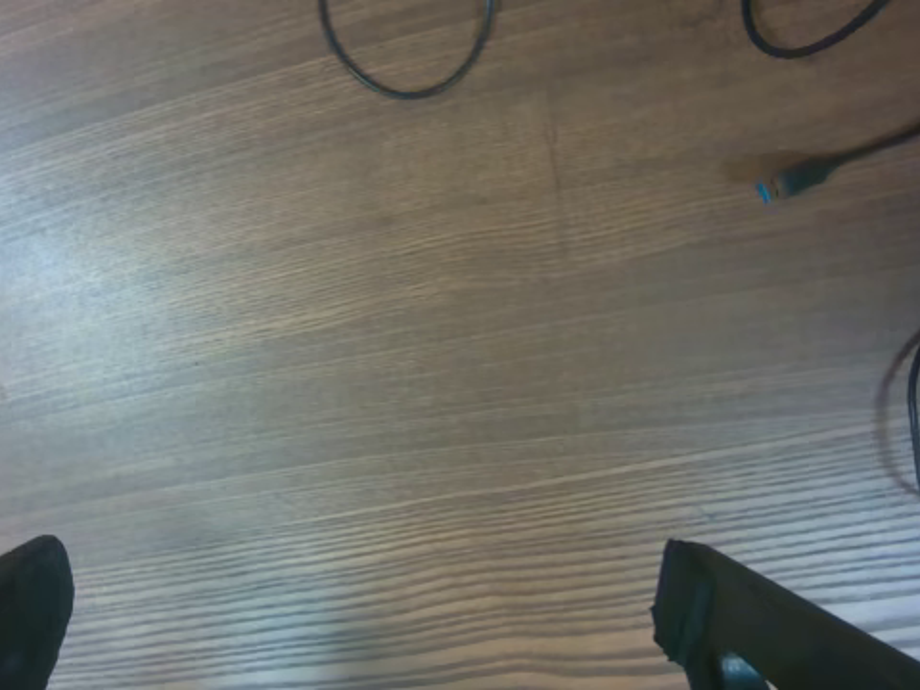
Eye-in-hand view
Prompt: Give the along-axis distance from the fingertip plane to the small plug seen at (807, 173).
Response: 10.5 in.

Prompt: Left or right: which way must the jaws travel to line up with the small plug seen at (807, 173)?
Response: Right.

